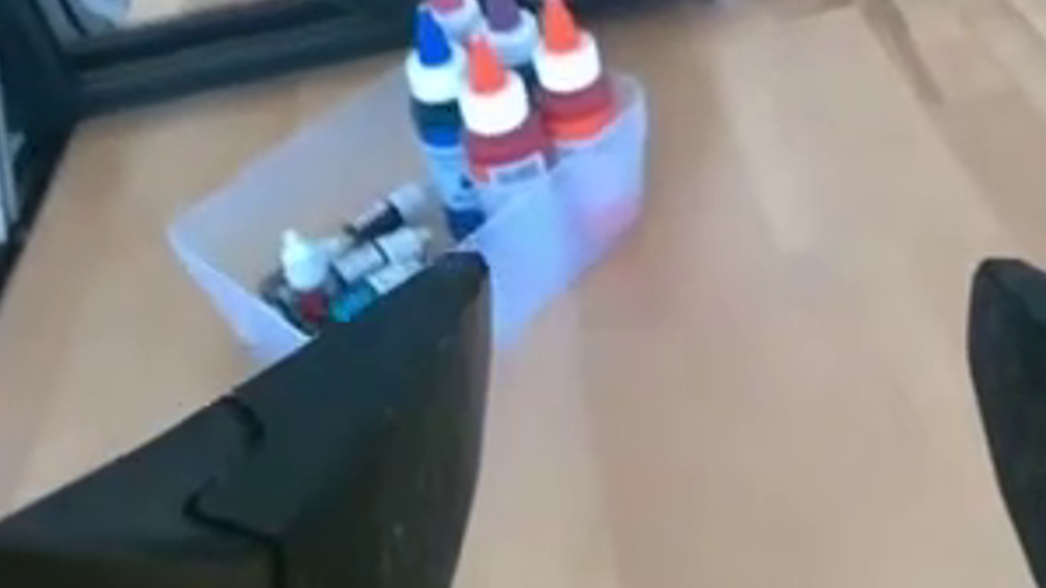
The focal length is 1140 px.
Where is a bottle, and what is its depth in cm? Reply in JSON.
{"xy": [509, 152], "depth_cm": 47.0}
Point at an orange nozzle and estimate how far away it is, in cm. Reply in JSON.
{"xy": [564, 36], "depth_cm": 47.7}
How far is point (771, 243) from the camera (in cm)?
50.7
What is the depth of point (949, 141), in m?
0.543
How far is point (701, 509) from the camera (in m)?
0.401
